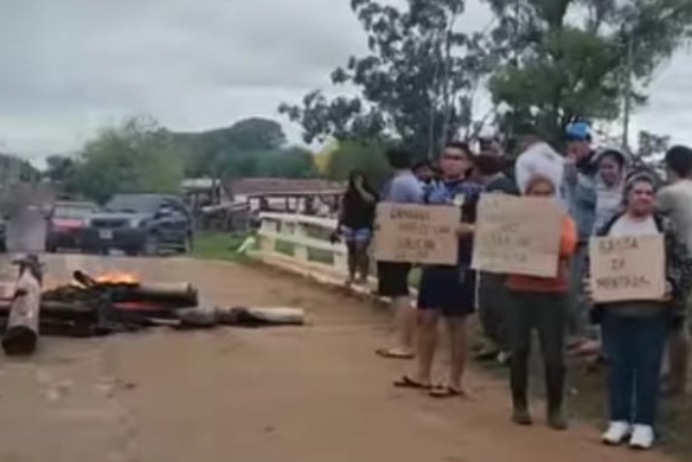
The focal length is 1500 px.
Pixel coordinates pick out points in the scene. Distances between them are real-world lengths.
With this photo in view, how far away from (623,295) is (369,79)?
44.7 metres

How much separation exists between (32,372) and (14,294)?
8.25ft

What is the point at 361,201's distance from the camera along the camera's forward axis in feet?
61.9

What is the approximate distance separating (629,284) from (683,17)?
35538 mm

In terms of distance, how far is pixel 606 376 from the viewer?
11.9m

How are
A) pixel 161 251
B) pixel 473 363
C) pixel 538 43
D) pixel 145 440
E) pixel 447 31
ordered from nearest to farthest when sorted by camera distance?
pixel 145 440 → pixel 473 363 → pixel 161 251 → pixel 538 43 → pixel 447 31

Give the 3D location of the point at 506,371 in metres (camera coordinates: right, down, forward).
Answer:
(1.39, 1.21, 12.96)

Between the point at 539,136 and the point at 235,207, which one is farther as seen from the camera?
the point at 235,207

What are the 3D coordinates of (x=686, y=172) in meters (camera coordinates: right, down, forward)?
(2.43, -0.42, 10.71)

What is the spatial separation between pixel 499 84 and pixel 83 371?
31.4 metres

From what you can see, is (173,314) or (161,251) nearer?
(173,314)

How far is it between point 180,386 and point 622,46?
33.3 m

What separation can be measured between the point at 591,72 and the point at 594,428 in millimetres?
32106

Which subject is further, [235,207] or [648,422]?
[235,207]

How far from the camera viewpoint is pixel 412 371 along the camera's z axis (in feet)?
42.3

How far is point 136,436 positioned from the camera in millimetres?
9664

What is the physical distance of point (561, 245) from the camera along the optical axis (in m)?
10.3

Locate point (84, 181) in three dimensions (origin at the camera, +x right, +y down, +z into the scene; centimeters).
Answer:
(-1343, -253, 7709)

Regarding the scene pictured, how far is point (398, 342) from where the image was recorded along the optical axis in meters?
14.6

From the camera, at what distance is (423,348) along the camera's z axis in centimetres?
1170

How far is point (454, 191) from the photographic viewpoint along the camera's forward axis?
11749mm

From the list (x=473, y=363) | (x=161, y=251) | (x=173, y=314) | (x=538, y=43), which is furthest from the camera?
(x=538, y=43)

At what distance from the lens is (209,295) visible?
67.4ft
